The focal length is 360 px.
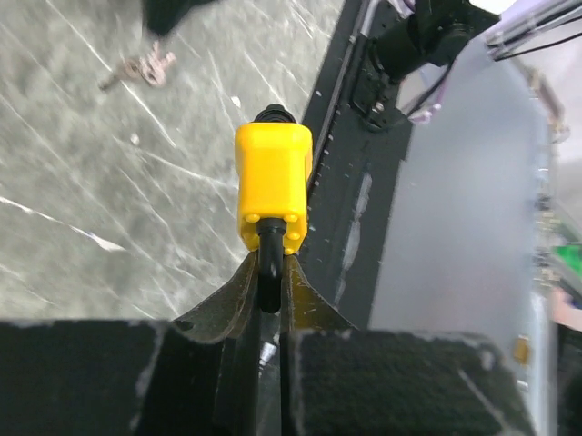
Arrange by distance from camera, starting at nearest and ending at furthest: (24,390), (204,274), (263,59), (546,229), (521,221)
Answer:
(24,390), (204,274), (263,59), (521,221), (546,229)

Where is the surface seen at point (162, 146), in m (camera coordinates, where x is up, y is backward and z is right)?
(0.062, -0.298, -0.107)

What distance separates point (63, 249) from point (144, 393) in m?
0.260

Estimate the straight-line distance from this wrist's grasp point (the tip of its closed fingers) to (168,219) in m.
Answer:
0.171

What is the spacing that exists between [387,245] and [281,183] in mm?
335

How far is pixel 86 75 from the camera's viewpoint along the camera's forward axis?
27.3 cm

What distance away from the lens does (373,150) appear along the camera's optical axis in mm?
441

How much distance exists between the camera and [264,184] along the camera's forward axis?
117mm

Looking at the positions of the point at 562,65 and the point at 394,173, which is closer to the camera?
the point at 394,173

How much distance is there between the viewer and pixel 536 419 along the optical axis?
0.557m

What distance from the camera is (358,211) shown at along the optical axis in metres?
0.409

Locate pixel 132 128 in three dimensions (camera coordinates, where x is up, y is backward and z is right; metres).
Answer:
(0.074, -0.286, -0.127)

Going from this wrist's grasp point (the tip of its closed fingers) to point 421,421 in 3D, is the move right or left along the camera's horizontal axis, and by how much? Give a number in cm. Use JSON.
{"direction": "right", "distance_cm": 1.7}

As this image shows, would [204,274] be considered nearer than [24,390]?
No

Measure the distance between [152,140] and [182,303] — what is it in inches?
5.39

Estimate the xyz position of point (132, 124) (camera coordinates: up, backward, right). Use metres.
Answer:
(0.077, -0.287, -0.128)

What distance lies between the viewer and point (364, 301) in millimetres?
391

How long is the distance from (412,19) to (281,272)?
41.8cm

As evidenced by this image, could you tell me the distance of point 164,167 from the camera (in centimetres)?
29.6

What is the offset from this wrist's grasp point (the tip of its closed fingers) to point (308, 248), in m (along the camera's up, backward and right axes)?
(-0.011, -0.214, 0.025)

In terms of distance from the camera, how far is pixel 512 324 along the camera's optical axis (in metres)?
0.566

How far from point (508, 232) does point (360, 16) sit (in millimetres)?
430

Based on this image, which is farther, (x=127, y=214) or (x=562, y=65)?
(x=562, y=65)

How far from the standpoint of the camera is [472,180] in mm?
566

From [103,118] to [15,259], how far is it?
0.119 meters

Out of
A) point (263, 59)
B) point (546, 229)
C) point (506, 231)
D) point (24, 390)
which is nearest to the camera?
point (24, 390)

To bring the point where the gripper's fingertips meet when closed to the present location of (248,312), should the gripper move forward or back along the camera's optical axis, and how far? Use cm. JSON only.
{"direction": "back", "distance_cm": 6.2}
